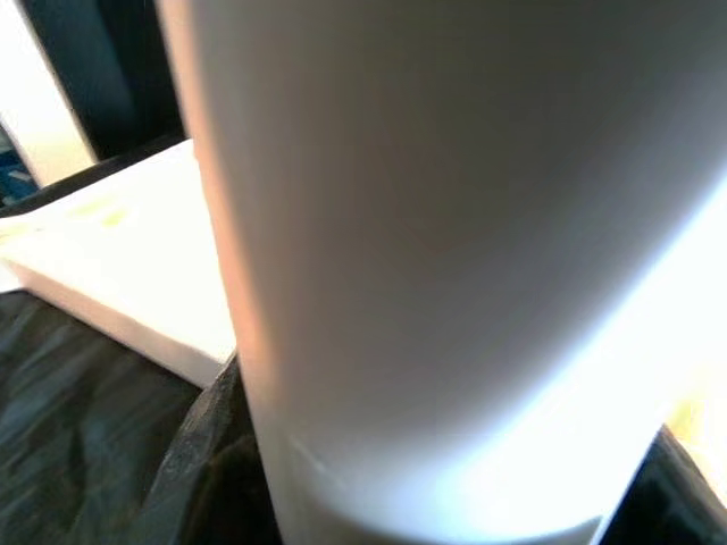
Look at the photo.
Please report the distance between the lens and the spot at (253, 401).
2.5 inches.
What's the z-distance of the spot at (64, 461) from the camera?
7.7 inches.
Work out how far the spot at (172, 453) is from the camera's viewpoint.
2.5 inches.
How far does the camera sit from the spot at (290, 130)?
1.9 inches.
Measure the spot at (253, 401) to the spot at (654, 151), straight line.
2.2 inches.
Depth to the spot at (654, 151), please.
1.7 inches.
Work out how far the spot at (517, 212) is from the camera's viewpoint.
1.8 inches.
